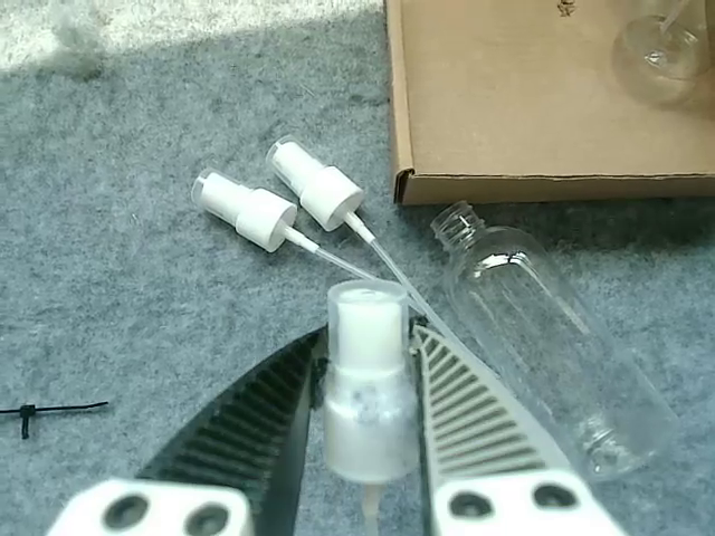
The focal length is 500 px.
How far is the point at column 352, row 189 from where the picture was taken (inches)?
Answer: 8.1 in.
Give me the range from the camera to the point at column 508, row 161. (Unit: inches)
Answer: 8.8 in.
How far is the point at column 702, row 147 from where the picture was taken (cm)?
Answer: 21.9 cm.
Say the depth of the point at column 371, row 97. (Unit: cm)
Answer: 23.2 cm.
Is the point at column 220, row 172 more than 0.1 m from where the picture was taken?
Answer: Yes.
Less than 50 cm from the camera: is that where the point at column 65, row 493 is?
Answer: Yes.
